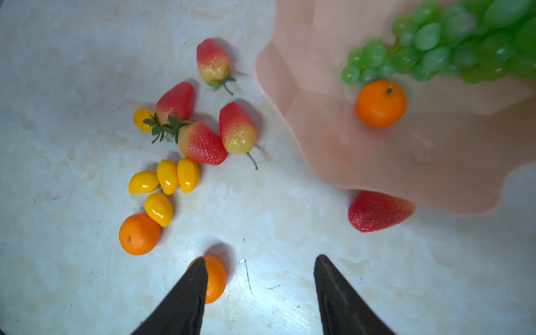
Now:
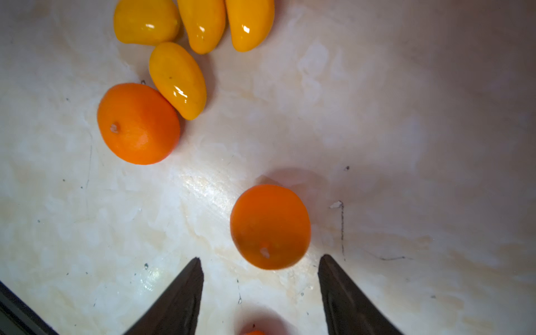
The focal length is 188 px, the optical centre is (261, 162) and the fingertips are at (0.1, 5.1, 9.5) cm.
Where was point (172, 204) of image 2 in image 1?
[157, 276]
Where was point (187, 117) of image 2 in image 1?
[163, 226]
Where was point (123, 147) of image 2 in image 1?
[131, 247]
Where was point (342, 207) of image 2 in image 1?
[245, 261]
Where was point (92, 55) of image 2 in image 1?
[115, 197]
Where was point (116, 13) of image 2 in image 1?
[130, 182]
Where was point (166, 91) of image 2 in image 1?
[152, 215]
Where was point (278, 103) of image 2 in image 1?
[208, 211]
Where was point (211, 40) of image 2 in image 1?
[173, 189]
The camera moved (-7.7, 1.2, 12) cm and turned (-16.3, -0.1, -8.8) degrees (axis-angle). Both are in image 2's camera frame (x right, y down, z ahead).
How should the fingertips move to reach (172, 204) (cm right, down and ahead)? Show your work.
Match in image 1: (157, 276)
Lens distortion: small, but non-square pixels can throw off triangulation
Estimated depth ≈ 13.3 cm
Right of the camera ≈ -6.3 cm
Down from the camera ≈ 2.8 cm
Offset = (right, down, depth) - fingertips = (-6.3, 2.8, 13.3) - (0.1, 5.1, 9.5) = (-6.4, -2.3, 3.8) cm
Between the fingers? no
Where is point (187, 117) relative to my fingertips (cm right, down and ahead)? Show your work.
Match in image 1: (163, 226)
Lens distortion: small, but non-square pixels can throw off triangulation
Estimated depth ≈ 11.0 cm
Right of the camera ≈ -4.3 cm
Down from the camera ≈ -2.4 cm
Offset = (right, down, depth) - fingertips = (-4.3, -2.4, 11.0) - (0.1, 5.1, 9.5) = (-4.4, -7.5, 1.5) cm
Between the fingers? no
